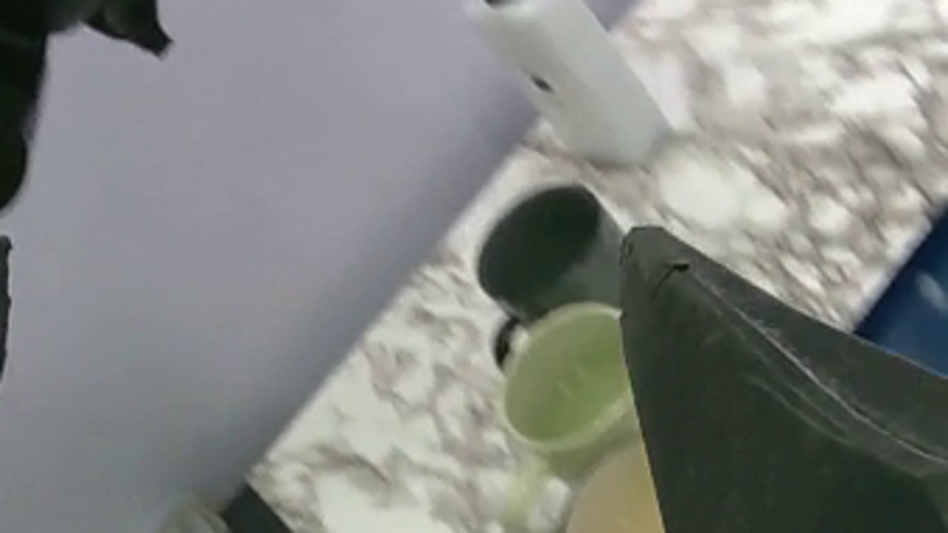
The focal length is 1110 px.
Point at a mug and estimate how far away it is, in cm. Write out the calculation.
Pixel: (551, 253)
Edges: (488, 295), (619, 225)
Apparent span = sqrt((619 - 488)**2 + (295 - 225)**2) = 149 px
Actual span ~ 9.0 cm
Depth = focal length * actual span / apparent span = 1110 * 9.0 / 149 = 67.0 cm
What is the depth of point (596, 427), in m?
0.56
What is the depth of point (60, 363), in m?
0.79
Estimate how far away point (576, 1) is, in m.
0.74
